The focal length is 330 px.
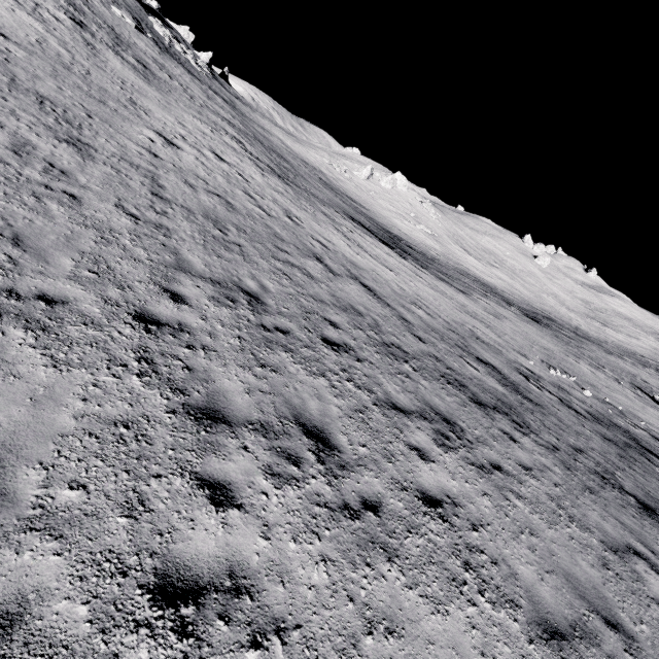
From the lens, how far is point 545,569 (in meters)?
5.71

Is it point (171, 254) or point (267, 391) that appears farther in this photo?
point (171, 254)

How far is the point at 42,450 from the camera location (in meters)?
3.48

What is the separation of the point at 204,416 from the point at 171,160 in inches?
497

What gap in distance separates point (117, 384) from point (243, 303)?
3.61 m

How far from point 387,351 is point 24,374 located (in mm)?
7788

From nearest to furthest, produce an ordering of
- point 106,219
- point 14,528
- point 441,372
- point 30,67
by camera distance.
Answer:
1. point 14,528
2. point 106,219
3. point 441,372
4. point 30,67

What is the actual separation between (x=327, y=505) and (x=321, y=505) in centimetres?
10

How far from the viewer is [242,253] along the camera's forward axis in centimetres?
989

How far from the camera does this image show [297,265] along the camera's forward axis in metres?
11.4

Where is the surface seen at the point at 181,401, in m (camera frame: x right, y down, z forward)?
(-2.16, 1.05, 4.81)

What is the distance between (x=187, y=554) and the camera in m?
3.38

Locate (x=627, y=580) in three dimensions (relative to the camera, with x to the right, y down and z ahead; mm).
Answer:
(5994, 5041, 6625)

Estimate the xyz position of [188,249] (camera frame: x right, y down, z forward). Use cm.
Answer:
(-360, -204, 844)

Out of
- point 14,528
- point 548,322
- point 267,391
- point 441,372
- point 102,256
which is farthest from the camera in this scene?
point 548,322

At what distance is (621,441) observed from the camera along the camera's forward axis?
46.4 ft

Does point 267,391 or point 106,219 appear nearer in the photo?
point 267,391

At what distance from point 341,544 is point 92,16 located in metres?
37.4

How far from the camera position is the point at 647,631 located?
574 centimetres

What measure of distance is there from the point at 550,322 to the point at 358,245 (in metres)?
31.6

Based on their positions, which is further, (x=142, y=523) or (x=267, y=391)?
(x=267, y=391)

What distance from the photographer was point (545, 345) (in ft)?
80.8

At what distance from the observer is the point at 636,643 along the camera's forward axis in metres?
5.41
